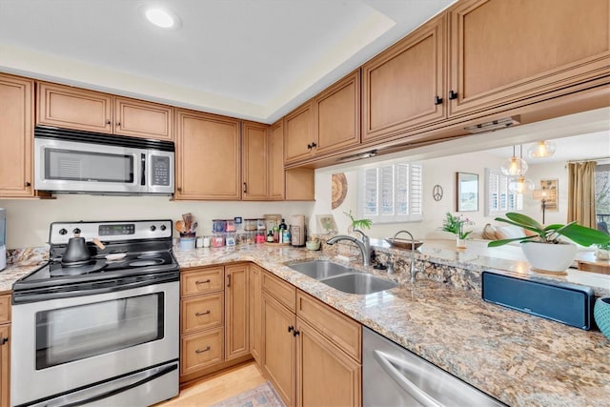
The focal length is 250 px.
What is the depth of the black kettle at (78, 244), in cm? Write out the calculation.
Endpoints: (76, 227), (76, 264)
True span ≈ 26.4 cm
Span in the image = 264 − 227 = 37 px
Depth = focal length × true span / span in the image = 250 × 26.4 / 37 = 178.4 cm
